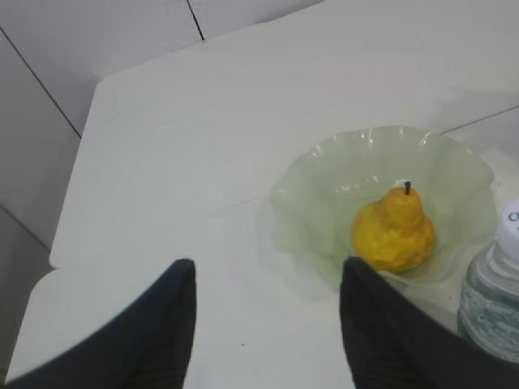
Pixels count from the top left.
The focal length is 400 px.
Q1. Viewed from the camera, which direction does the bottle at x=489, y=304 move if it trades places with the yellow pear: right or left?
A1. left

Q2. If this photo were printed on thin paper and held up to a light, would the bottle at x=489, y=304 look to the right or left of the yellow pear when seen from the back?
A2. left

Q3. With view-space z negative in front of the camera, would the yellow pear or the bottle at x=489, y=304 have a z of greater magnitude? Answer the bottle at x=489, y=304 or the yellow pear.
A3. the yellow pear

